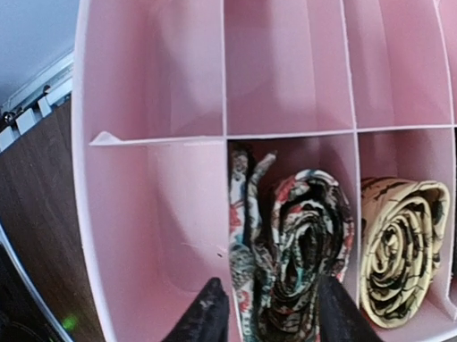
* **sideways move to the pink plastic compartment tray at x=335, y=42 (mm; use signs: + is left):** -32
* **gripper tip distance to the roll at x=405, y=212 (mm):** 84
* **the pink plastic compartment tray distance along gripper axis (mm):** 94
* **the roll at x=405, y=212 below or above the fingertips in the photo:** above
